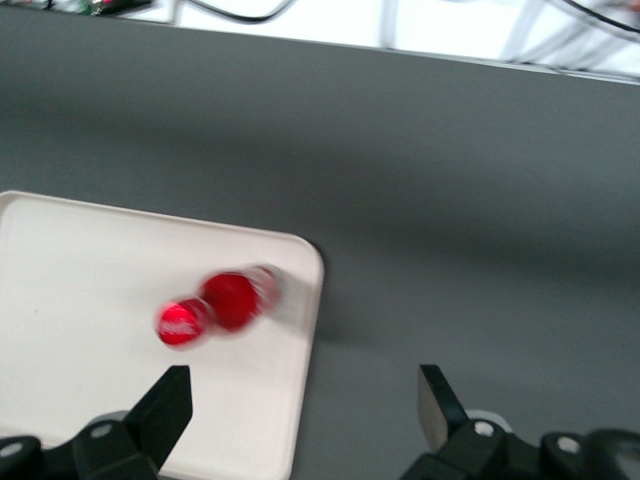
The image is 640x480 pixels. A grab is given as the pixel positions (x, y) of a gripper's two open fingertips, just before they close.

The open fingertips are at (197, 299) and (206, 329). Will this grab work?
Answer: No

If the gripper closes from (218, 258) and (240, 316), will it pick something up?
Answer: No

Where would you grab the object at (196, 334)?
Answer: [[183, 282], [212, 350]]

